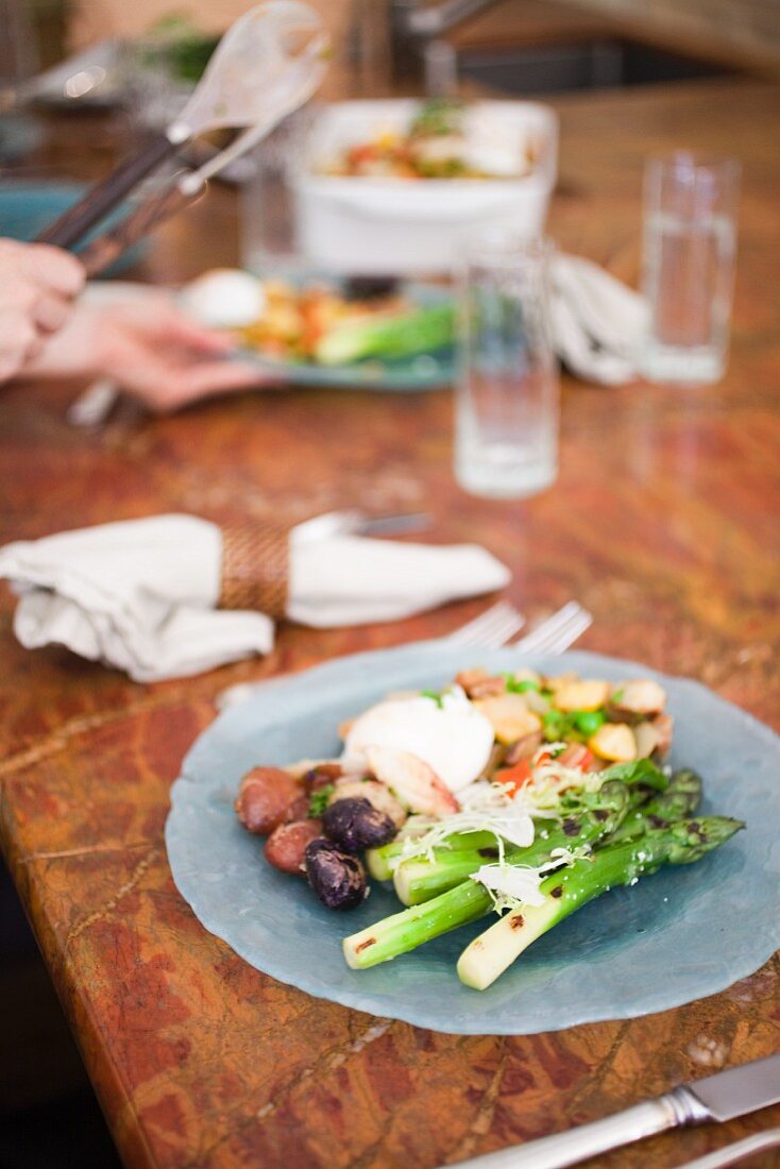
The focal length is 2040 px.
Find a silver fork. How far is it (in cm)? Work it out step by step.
Position in the image: (464, 636)
Edge pixels: (214, 699), (523, 617)
Size in pixels = √((523 - 214)² + (699 - 617)²) = 320 px
Physical size ≈ 17.3 cm
Depth = focal length · physical size / size in pixels = 2040 · 17.3 / 320 = 110.3 cm
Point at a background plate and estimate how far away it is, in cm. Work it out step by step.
Position in the image: (370, 369)
Edge pixels: (243, 361), (454, 354)
Size in pixels = √((454 - 243)² + (361 - 354)²) = 211 px
Physical size ≈ 14.4 cm
Depth = focal length · physical size / size in pixels = 2040 · 14.4 / 211 = 139.2 cm
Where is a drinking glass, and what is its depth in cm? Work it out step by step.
Position in the image: (507, 372)
Edge pixels: (504, 498), (507, 238)
Size in pixels = √((507 - 504)² + (498 - 238)²) = 260 px
Physical size ≈ 16.2 cm
Depth = focal length · physical size / size in pixels = 2040 · 16.2 / 260 = 127.1 cm
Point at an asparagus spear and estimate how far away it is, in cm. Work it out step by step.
Position in the image: (476, 854)
Edge pixels: (394, 883), (700, 786)
Size in pixels = √((700 - 394)² + (883 - 786)²) = 321 px
Physical size ≈ 14.4 cm
Depth = focal length · physical size / size in pixels = 2040 · 14.4 / 321 = 91.5 cm
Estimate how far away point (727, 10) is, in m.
1.395
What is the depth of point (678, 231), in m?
1.405
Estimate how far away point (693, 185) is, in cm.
139.5
